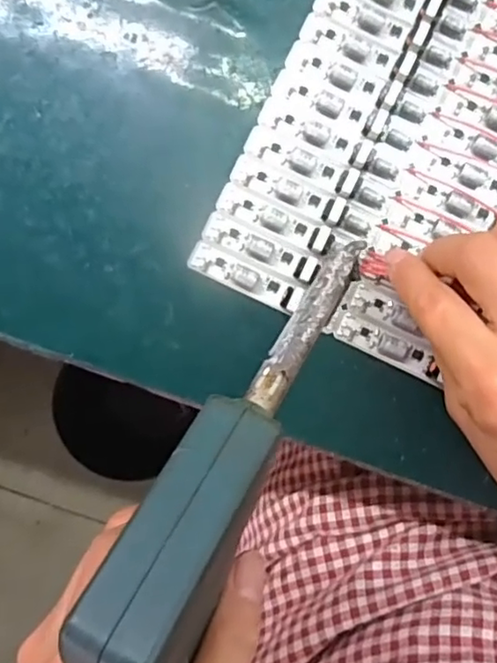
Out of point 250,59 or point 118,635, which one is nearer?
point 118,635

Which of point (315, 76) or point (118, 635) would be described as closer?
point (118, 635)

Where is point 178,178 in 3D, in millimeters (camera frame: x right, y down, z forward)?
(-32, -72, 284)

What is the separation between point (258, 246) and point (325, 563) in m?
0.227

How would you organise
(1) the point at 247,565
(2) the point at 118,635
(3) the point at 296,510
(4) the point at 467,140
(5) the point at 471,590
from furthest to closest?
(3) the point at 296,510 > (5) the point at 471,590 > (4) the point at 467,140 > (1) the point at 247,565 > (2) the point at 118,635

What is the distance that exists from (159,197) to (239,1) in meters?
0.099

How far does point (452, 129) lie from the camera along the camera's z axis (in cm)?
27.7

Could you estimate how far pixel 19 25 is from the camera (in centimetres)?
28.1

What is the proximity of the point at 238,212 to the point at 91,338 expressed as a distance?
90mm

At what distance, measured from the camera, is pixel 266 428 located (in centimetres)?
19.3

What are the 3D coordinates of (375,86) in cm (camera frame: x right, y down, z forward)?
(6.1, -11.6, 27.7)

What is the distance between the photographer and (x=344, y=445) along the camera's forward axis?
28.9 centimetres

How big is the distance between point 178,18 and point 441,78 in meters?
0.127

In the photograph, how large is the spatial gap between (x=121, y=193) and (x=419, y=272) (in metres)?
0.142

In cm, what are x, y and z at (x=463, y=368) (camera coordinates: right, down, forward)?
(7.5, 1.3, 20.7)

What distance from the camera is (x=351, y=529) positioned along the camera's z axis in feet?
1.263

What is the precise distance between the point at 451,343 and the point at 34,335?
188mm

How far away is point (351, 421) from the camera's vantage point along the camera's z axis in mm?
289

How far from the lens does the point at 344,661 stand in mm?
348

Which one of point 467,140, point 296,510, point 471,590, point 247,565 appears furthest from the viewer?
point 296,510

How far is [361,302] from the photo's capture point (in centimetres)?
28.3

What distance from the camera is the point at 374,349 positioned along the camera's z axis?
11.16 inches

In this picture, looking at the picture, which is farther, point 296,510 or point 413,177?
point 296,510
